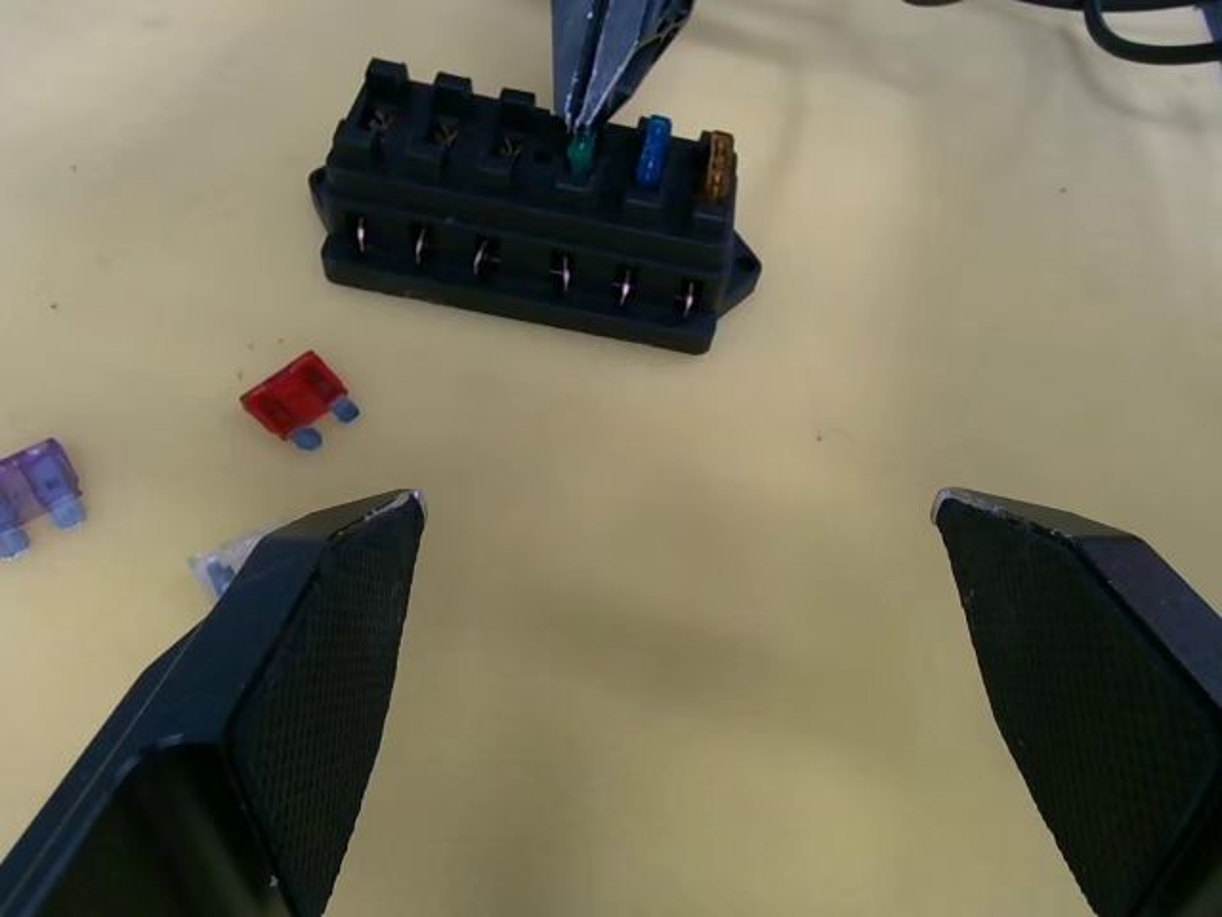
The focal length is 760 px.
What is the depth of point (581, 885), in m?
0.12
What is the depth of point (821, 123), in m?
0.25
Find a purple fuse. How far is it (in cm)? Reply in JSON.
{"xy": [37, 482], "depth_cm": 15.4}
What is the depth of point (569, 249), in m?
0.18
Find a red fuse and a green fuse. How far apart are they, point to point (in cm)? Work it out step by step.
Red fuse: pixel (300, 400), depth ≈ 16.8 cm
Green fuse: pixel (575, 151), depth ≈ 17.1 cm
Difference in the image plane ≈ 8.3 cm
Depth difference = 17.1 - 16.8 = 0.3 cm
Total distance = √(difference in the image plane² + depth difference²) = √(8.3² + 0.3²) = 8.3 cm
